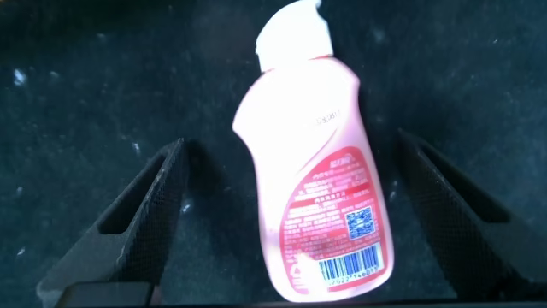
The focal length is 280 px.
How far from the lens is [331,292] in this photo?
0.361ft

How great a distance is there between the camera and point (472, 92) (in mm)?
130

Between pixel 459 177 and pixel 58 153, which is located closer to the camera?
pixel 459 177

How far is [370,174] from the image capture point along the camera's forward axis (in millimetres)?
106

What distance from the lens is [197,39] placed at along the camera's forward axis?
0.121 m

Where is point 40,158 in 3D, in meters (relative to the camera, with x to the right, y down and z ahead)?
(-0.105, 0.003, 0.126)

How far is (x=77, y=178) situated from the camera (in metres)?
0.128

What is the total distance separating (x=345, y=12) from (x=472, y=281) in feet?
0.359

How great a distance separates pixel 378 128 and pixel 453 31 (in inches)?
2.19

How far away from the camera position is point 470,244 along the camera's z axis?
2.98 inches

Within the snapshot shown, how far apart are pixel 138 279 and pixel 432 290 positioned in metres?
0.144

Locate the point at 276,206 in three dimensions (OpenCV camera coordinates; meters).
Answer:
(0.003, 0.020, 0.105)

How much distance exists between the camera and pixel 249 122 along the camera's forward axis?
4.15 inches

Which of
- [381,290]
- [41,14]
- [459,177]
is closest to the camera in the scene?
[459,177]

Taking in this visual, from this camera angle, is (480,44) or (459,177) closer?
(459,177)

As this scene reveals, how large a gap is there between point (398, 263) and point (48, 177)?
0.578 ft

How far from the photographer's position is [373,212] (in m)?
0.107

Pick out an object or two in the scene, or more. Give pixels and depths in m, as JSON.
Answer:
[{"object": "black table", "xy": [85, 85], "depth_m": 0.122}]
